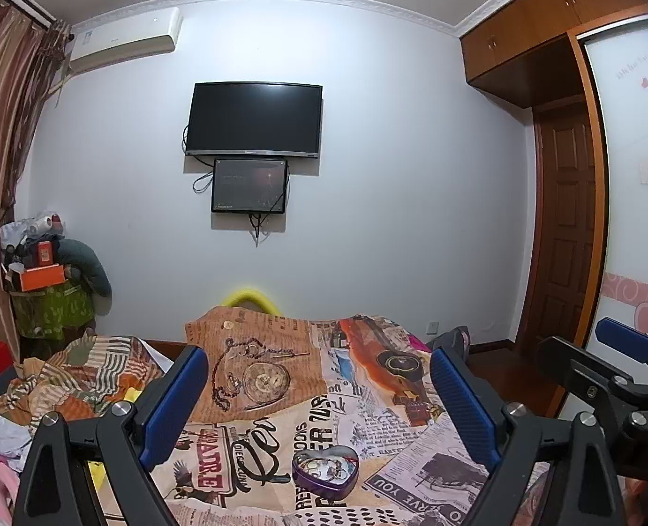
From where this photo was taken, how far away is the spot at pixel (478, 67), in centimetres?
The depth is 144.2 cm.
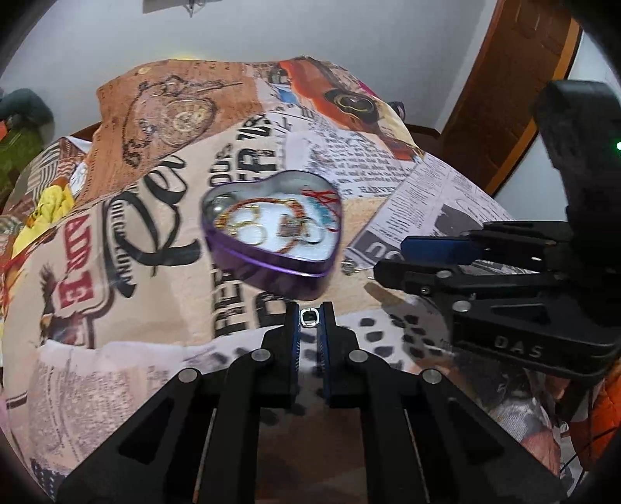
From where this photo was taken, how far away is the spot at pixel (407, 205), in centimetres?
The depth is 22.7 cm.
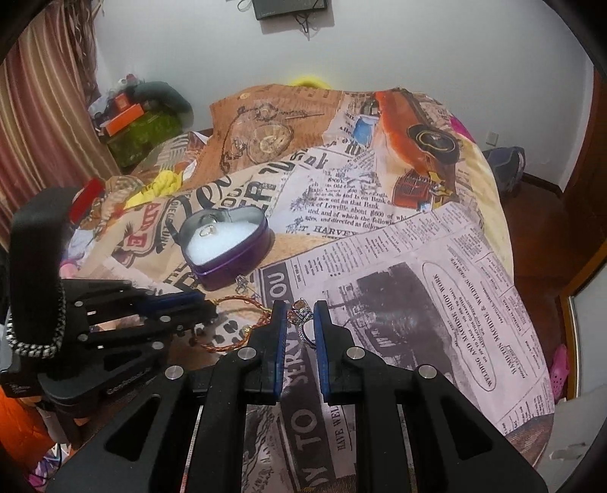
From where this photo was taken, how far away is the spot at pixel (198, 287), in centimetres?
The depth is 22.4 cm.
